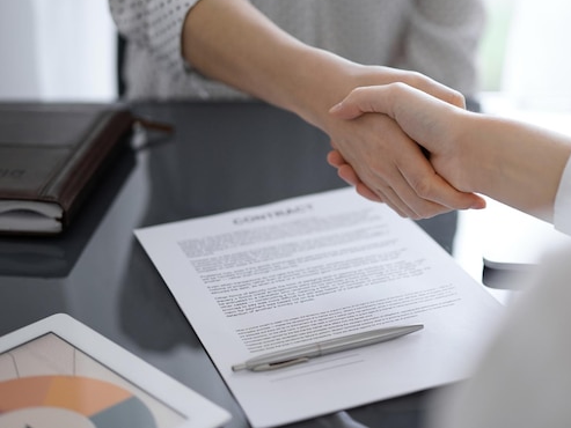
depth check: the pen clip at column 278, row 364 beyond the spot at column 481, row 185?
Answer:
No
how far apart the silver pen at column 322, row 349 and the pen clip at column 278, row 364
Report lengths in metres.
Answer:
0.033 m
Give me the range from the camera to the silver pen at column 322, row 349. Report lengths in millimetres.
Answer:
860 mm
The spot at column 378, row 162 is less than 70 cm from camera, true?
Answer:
No
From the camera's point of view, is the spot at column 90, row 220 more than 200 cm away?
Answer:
No
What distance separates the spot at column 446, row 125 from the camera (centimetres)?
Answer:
101.2 cm
